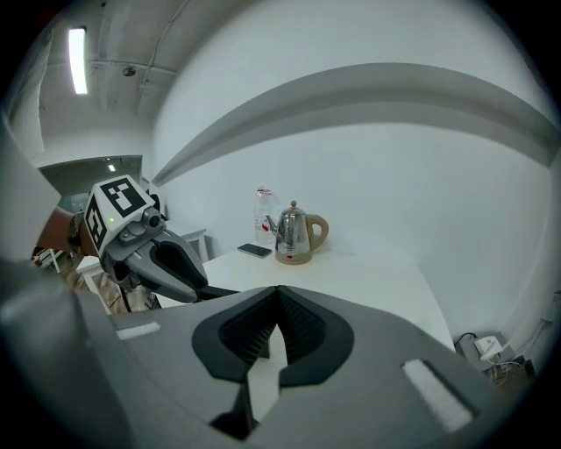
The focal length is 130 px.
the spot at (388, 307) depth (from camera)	0.247 m.
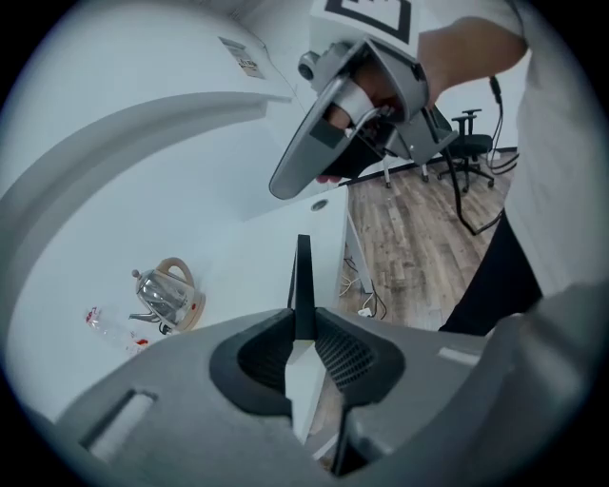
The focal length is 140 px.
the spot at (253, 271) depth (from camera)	0.386 m.
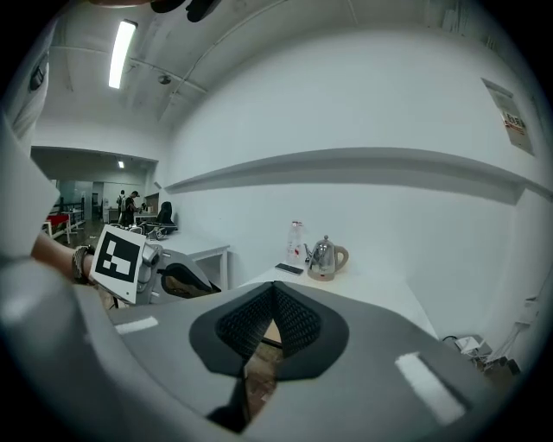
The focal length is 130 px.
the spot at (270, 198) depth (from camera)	1.012 m.
